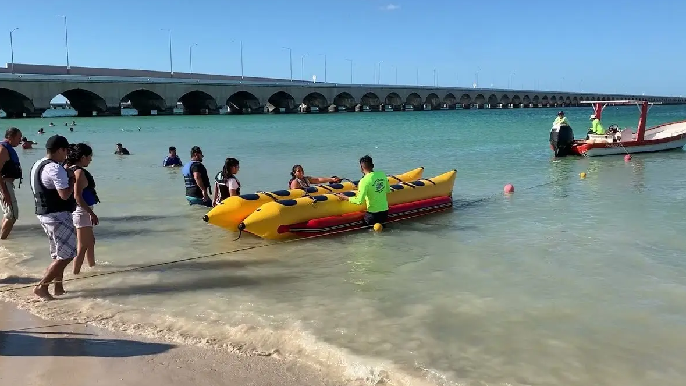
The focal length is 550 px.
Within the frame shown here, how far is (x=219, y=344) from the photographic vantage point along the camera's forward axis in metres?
4.19

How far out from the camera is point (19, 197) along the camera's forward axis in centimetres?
1056

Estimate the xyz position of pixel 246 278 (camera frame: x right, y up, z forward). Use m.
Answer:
(-1.03, -0.91, 5.85)

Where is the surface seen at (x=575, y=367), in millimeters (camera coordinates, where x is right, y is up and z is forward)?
(1686, -1265, 4025)

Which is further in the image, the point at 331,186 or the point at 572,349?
the point at 331,186

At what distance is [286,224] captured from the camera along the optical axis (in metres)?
7.31

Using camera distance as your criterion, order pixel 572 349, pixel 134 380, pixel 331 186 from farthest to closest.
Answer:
pixel 331 186
pixel 572 349
pixel 134 380

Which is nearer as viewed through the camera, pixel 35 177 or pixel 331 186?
pixel 35 177

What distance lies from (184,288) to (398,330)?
89.2 inches

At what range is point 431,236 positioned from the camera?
7762 mm

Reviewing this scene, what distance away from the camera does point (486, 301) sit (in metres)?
5.26

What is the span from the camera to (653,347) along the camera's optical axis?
4384 millimetres

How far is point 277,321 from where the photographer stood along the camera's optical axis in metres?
4.72

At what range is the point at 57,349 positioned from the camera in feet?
13.0

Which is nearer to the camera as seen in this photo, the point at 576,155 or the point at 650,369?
the point at 650,369

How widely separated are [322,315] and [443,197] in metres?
5.10

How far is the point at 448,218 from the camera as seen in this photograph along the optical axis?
9016 mm

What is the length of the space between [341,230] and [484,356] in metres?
3.77

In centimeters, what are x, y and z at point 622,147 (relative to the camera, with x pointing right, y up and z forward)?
(961, 156, 1906)

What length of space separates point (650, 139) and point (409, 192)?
16267mm

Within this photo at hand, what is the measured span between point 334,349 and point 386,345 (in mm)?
412

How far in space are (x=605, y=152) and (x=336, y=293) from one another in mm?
16456

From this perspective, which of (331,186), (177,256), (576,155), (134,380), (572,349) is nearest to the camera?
(134,380)
